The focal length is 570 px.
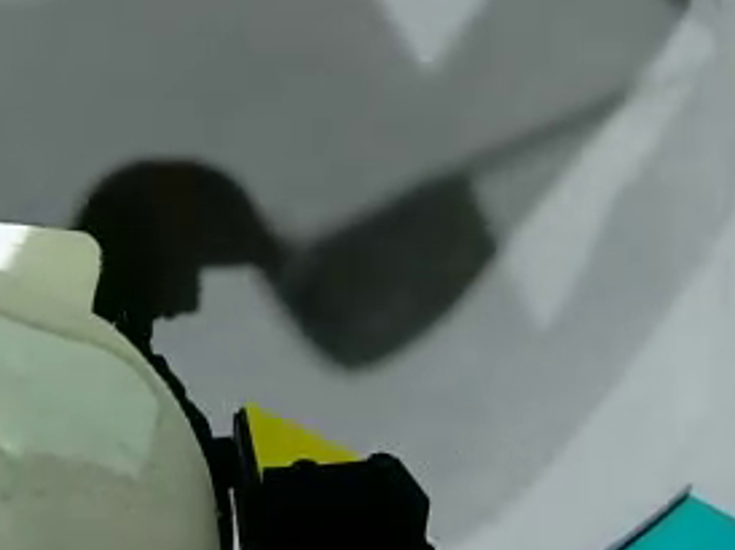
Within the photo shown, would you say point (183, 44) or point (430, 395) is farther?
point (430, 395)

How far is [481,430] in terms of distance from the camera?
27.8cm

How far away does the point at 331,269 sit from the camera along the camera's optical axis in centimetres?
22.4

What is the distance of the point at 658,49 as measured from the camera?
30.6 centimetres

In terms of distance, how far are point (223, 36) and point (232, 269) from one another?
0.087 m

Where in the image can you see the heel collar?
[1,368]

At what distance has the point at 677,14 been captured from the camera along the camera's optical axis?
31.5 centimetres

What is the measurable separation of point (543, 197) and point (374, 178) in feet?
0.314

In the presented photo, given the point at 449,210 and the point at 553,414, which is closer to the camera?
the point at 449,210

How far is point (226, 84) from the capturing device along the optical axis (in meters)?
0.193

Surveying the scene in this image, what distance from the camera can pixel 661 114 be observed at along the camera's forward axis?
312 millimetres

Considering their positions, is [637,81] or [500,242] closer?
[500,242]

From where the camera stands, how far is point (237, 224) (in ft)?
0.667

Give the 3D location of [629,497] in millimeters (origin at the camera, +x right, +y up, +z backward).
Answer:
(202, -166, -369)

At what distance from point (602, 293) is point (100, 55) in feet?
0.906

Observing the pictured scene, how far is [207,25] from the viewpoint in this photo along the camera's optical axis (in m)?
0.186

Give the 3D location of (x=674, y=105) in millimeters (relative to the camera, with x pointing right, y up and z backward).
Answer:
(205, 97, -318)

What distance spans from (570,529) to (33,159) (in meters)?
0.374
